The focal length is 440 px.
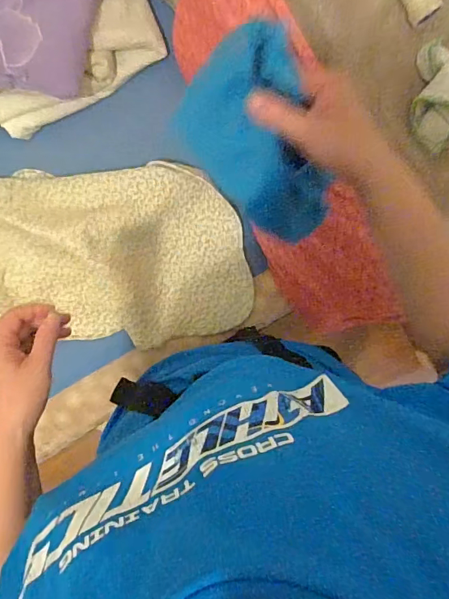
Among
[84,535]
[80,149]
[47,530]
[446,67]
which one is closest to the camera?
[84,535]

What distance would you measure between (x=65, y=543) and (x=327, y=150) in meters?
0.583

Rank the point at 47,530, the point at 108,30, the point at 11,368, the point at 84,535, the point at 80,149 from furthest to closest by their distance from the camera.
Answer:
the point at 80,149, the point at 108,30, the point at 11,368, the point at 47,530, the point at 84,535

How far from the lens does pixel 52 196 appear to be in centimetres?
84.8

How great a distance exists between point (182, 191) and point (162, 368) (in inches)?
17.58

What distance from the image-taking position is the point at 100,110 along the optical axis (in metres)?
0.883

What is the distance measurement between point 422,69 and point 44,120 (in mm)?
674

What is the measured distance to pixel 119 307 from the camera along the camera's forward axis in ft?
2.732

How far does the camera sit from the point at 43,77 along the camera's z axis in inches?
29.49

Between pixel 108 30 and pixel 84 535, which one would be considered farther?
pixel 108 30

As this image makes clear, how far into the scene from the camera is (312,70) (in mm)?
618

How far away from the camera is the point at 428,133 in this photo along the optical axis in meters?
0.538

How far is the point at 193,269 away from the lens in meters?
0.893

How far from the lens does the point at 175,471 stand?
271mm

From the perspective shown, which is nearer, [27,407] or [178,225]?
[27,407]

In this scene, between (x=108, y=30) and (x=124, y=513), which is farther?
(x=108, y=30)

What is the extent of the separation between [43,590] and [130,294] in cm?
61.8

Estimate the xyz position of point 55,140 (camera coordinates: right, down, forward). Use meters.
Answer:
(-0.349, -0.326, 0.899)

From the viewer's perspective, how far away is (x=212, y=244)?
2.922 ft

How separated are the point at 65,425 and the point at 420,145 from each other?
2.657 ft

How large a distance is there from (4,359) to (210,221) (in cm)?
57.2

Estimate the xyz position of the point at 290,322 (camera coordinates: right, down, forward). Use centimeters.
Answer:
(12.9, 4.6, 87.0)

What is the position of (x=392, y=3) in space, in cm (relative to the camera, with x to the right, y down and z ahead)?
(20.0, -35.3, 54.3)
